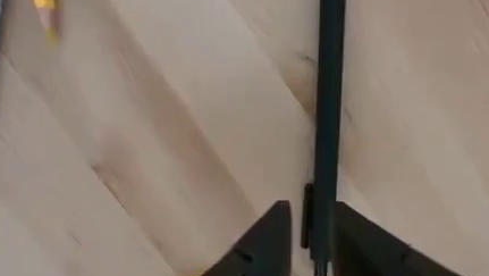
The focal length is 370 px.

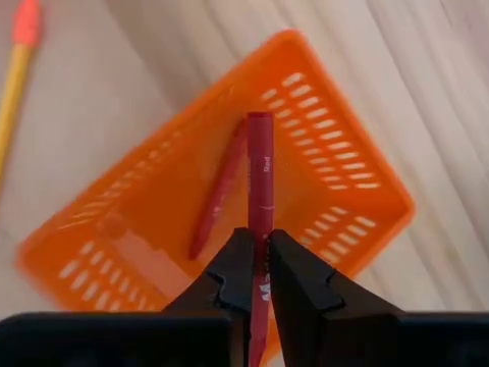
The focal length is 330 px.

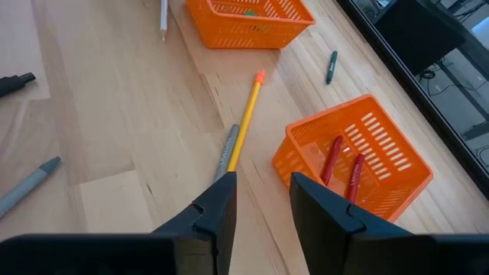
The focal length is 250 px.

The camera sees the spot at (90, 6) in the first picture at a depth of 159 mm.
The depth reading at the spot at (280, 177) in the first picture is 159 mm.
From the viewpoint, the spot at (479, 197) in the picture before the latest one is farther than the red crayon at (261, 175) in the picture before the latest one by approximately 154 mm.
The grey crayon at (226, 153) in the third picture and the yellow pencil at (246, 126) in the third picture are 43 mm apart.
